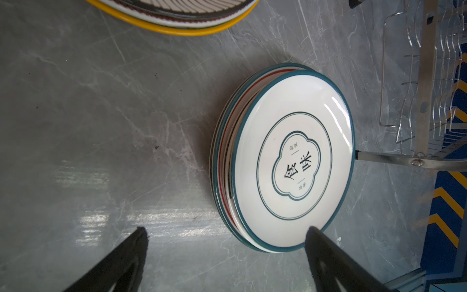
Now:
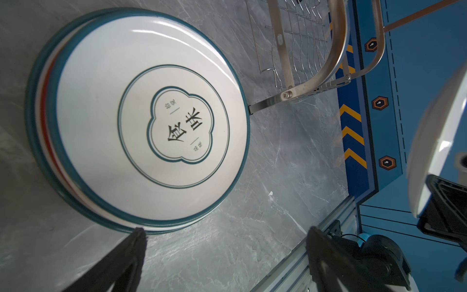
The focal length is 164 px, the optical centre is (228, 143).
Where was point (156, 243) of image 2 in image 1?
[245, 251]
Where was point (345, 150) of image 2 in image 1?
[431, 215]
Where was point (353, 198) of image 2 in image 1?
[423, 272]
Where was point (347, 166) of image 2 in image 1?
[428, 234]
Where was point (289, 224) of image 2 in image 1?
hidden
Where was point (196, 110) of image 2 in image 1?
[309, 154]
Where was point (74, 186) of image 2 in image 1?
[231, 204]
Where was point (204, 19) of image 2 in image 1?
[328, 60]
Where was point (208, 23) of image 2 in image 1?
[330, 64]
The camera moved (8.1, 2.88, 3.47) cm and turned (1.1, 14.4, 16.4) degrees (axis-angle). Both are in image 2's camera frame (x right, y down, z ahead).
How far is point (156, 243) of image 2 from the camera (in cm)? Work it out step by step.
Match in image 1: (245, 251)
Lens distortion: small, but non-square pixels can throw off triangulation
Depth by eye ≈ 17.1 cm
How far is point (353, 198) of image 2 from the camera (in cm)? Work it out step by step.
Match in image 1: (423, 272)
Lens distortion: small, but non-square pixels can throw off triangulation
Depth by eye ≈ 63.9 cm
